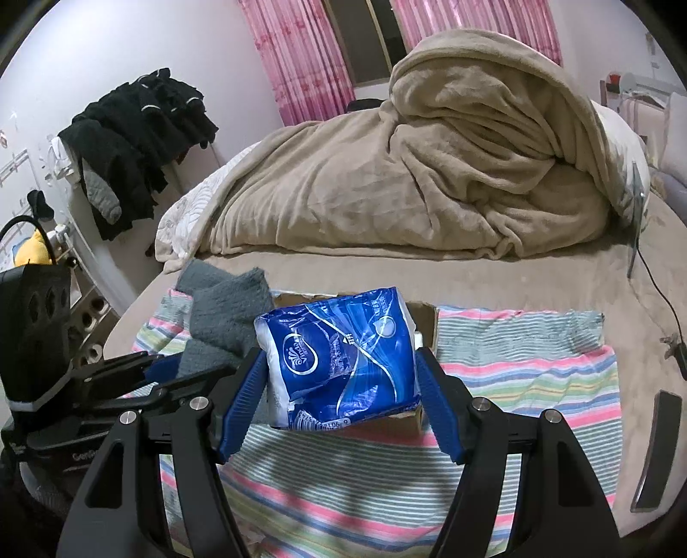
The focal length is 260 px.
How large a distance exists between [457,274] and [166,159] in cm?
174.0

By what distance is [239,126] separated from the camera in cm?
213.2

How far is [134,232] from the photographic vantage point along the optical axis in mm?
1411

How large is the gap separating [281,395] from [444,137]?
44.0cm

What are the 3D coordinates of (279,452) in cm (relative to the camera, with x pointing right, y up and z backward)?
(-6.4, -18.4, -23.7)

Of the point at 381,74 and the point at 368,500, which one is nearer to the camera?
the point at 368,500

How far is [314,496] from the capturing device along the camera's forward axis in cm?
20.0

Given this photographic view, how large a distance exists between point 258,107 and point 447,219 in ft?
9.236

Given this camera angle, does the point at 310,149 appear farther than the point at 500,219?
Yes

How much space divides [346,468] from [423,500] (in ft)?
0.269

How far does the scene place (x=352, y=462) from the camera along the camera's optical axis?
8.40 inches

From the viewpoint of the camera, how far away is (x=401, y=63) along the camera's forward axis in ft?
1.146

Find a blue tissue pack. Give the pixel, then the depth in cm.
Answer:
(339, 356), 10.8 cm

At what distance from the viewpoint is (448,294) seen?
38.2 cm

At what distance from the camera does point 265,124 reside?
2.468 m

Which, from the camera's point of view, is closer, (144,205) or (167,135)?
(144,205)

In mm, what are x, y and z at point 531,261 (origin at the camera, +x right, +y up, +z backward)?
(338, 35, -376)

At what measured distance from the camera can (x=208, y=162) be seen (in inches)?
68.22
